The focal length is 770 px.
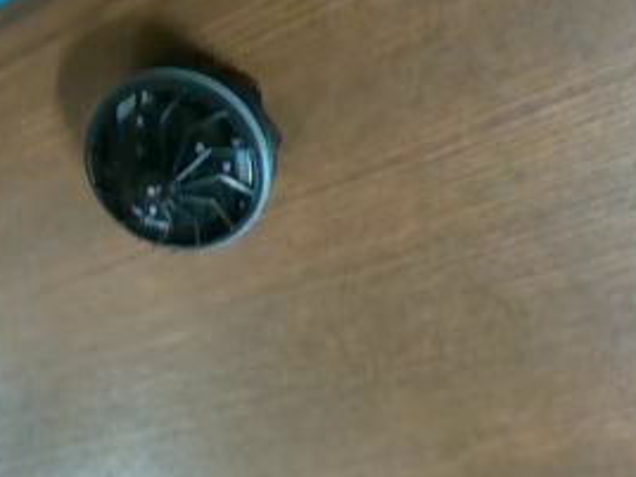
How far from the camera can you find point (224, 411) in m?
0.27

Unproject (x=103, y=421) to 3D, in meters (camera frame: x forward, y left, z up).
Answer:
(0.281, 0.079, -0.067)

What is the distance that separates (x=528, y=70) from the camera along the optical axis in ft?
0.66

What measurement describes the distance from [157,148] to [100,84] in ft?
0.12

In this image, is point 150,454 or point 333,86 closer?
point 333,86

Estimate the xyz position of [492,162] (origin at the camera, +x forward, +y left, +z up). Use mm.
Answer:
(213, -47, 21)

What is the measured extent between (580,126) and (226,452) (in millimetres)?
163

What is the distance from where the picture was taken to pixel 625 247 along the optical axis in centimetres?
22.0

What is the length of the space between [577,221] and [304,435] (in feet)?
0.38

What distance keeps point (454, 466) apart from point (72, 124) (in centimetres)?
16.6

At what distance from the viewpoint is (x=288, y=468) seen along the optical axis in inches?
10.94

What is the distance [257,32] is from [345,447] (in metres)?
0.14

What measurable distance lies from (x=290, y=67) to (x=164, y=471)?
0.536 ft

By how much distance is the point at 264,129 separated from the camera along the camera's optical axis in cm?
20.4

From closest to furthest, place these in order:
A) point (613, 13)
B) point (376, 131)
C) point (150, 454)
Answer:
1. point (613, 13)
2. point (376, 131)
3. point (150, 454)

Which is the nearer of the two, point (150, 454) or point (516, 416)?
point (516, 416)

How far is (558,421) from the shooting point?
251 mm

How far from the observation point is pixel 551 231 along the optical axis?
8.69 inches

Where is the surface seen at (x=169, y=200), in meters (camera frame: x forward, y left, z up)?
(0.203, 0.040, 0.010)

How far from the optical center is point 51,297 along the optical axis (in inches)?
10.16

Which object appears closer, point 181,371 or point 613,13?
point 613,13

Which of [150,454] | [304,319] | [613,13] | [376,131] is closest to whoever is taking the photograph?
[613,13]

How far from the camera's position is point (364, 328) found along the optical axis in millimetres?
245
